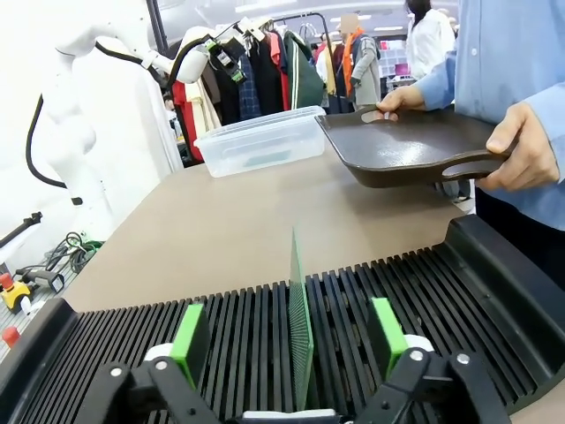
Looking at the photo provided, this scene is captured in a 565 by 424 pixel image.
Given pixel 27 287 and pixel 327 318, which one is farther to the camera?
pixel 27 287

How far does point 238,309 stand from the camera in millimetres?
271

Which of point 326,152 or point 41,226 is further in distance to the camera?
point 41,226

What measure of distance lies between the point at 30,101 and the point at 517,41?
75.73 inches

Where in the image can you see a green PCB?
(298, 291)

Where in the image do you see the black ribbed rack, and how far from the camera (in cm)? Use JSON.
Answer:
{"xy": [441, 291], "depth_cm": 23.0}

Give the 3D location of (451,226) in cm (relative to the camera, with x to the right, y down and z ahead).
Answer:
(15.8, 0.8, 27.0)

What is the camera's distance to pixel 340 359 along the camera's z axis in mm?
204

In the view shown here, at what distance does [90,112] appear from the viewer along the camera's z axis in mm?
1650

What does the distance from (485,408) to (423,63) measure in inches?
96.20

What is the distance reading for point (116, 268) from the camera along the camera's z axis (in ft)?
1.465

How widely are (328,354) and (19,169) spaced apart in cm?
171.3

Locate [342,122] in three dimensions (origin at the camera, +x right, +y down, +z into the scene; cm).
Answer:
(12.4, -20.0, 63.8)

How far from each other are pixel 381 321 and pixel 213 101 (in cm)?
195.0

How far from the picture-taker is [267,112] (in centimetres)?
184.8

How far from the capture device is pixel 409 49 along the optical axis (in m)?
2.101

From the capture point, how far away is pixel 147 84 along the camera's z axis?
1.890 metres

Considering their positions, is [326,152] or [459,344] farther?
[326,152]

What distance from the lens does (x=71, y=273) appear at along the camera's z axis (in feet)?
2.461
